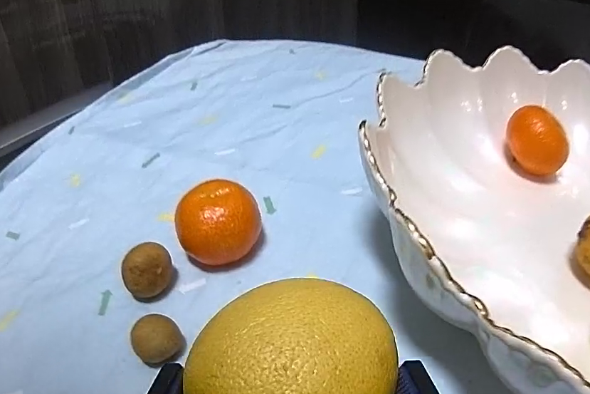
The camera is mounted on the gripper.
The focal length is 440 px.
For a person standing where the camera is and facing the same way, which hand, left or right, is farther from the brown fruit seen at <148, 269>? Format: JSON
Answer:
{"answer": "right"}
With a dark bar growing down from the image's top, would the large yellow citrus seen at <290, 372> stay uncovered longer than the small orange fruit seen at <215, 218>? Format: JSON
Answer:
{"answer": "yes"}
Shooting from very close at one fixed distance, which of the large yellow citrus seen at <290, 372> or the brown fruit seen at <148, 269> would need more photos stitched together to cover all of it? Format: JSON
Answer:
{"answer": "the large yellow citrus"}
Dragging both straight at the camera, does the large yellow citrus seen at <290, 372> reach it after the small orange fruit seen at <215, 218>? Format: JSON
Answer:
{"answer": "no"}
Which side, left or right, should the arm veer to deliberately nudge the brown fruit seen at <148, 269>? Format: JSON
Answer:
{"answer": "left"}
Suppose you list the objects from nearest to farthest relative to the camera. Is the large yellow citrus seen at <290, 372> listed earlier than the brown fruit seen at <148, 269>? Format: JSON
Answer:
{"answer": "yes"}
